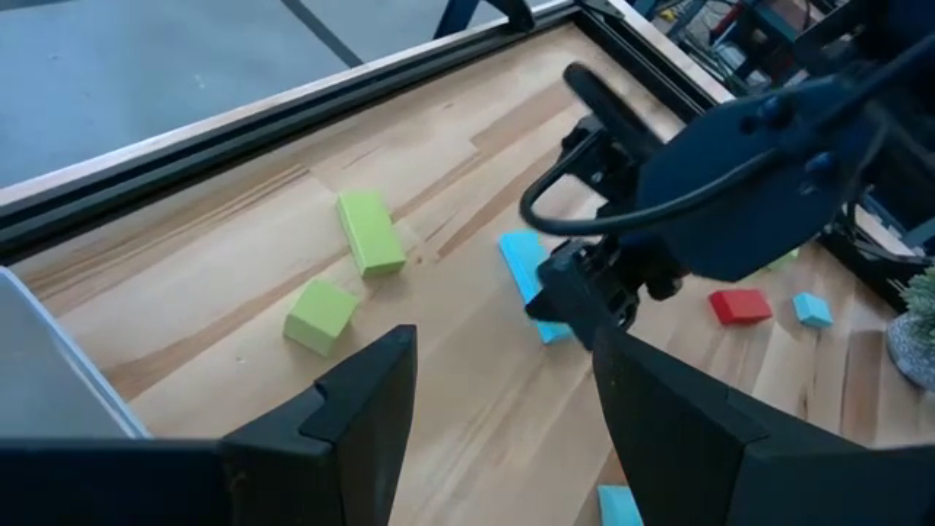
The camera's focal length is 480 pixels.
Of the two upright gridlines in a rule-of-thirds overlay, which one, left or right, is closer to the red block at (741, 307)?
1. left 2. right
2. right
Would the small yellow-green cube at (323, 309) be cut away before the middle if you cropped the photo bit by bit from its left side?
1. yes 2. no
1. yes
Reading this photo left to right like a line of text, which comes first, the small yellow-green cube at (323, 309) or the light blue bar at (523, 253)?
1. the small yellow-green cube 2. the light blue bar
1. the small yellow-green cube
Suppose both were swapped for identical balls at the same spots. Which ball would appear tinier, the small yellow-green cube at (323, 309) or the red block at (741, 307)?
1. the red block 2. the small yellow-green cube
1. the red block
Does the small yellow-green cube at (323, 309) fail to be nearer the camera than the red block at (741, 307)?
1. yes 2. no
2. no
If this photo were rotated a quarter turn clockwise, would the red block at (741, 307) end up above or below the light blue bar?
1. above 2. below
2. below
